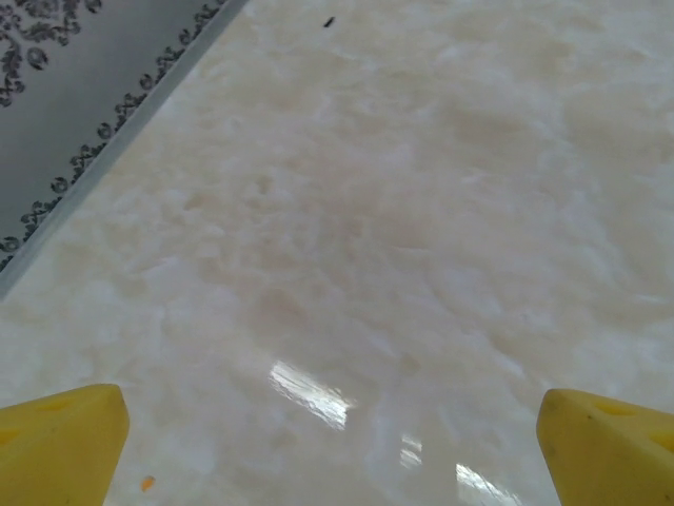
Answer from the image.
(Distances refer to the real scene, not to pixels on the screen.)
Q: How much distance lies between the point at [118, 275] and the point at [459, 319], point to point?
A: 214mm
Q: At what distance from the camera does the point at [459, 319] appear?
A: 235mm
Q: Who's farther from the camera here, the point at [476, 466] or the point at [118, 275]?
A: the point at [118, 275]
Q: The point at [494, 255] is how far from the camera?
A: 246mm
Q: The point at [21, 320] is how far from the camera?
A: 261mm
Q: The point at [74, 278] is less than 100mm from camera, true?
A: nope
